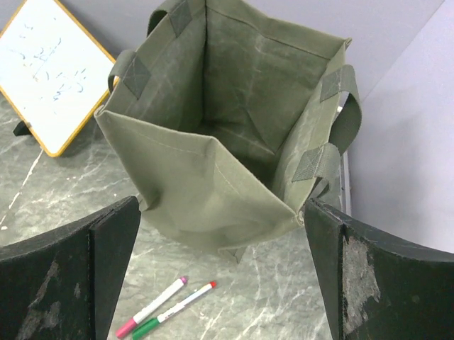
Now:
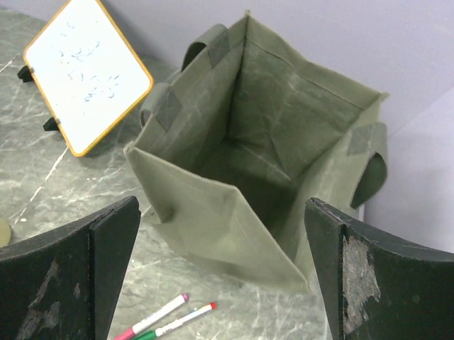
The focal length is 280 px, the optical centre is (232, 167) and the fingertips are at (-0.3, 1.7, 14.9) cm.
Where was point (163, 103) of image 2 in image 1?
[130, 68]
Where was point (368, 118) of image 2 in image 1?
[335, 65]
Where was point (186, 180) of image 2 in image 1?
[163, 139]
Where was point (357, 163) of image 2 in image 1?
[330, 105]
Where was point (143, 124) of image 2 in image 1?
[112, 89]
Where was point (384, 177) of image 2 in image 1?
[359, 119]
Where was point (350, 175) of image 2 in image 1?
[326, 116]
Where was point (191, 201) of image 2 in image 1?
[173, 167]
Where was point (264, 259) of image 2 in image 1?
[251, 206]
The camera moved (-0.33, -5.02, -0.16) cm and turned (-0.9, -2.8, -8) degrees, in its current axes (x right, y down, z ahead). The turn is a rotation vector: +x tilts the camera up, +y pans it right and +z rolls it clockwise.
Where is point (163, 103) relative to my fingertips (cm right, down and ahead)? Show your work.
In image 1: (130, 68)
Lens distortion: small
Without the rotation = (130, 68) rotated by (0.9, 2.8, 8) degrees = (159, 52)
Shift in y = 52 - 103 = -51 px
Pixels from centre = 52 - 167 = -115 px
Depth = (focal length × move down - pixels from centre × move ahead) / shift = (280 × (-5.02) - (-115) × (-0.16)) / (-51) = (-1405.6 - 18.4) / (-51) = -1424 / (-51) = 27.9 cm
Right of the camera = (x - centre x) × depth / focal length = (163 - 232) × 27.9 / 280 = -6.9 cm
Down from the camera = (y - centre y) × depth / focal length = (103 - 167) × 27.9 / 280 = -6.4 cm
Offset = (right, down, depth) - fingertips = (-6.9, -6.4, 27.9) - (-0.3, 1.7, 14.9) = (-6.6, -8.1, 13.0) cm
Would closing now pinch that exact spot? no
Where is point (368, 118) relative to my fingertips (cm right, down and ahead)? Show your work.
In image 1: (335, 65)
Lens distortion: small
Without the rotation = (335, 65) rotated by (0.9, 2.8, 8) degrees = (365, 75)
Shift in y = 75 - 118 = -43 px
Pixels from centre = 75 - 167 = -92 px
Depth = (focal length × move down - pixels from centre × move ahead) / shift = (280 × (-5.02) - (-92) × (-0.16)) / (-43) = (-1405.6 - 14.72) / (-43) = -1420.32 / (-43) = 33.0 cm
Right of the camera ≈ 16.2 cm
Down from the camera ≈ -5.9 cm
Offset = (right, down, depth) - fingertips = (16.2, -5.9, 33.0) - (-0.3, 1.7, 14.9) = (16.5, -7.6, 18.1) cm
Would closing now pinch that exact spot? no
